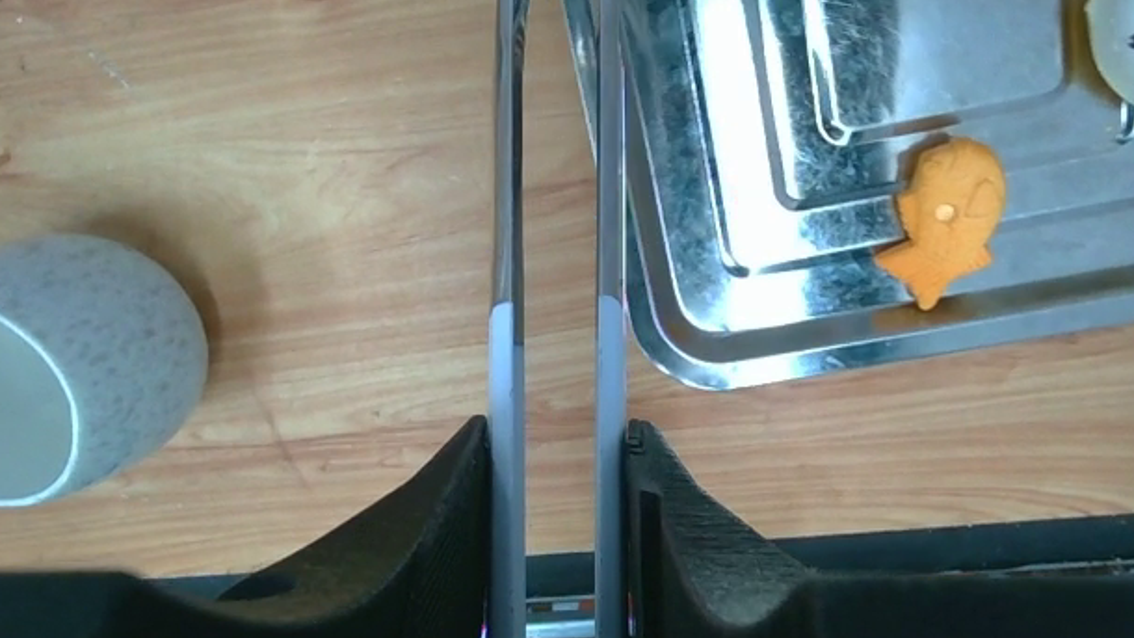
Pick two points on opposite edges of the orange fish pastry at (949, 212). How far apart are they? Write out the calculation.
Real size ≈ 6.3 cm
Edges: (916, 303), (975, 142)
Size in pixels = sqrt((975 - 916)^2 + (303 - 142)^2) = 171 px
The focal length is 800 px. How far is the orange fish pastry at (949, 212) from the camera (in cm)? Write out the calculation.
Depth = focal length * real size / size in pixels = 800 * 6.3 / 171 = 29.5 cm
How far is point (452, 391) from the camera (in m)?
0.35
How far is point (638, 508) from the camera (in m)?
0.10
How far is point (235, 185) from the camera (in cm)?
32.6
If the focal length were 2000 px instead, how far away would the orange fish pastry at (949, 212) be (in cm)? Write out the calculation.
Depth = focal length * real size / size in pixels = 2000 * 6.3 / 171 = 73.7 cm
